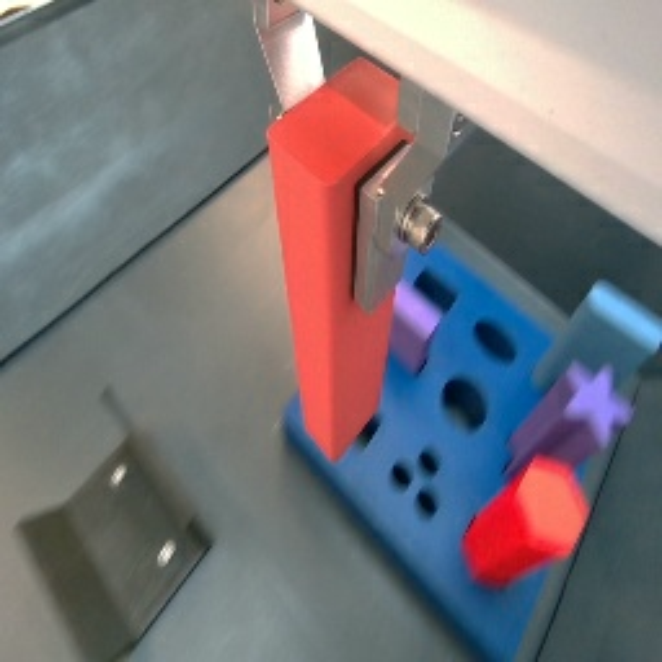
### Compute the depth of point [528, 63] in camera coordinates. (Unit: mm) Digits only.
65

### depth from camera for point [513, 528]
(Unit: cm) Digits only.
25.0

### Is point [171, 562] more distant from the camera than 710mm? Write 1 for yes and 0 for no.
0

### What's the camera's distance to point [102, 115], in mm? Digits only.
471

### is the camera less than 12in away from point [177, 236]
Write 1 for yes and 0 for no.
0

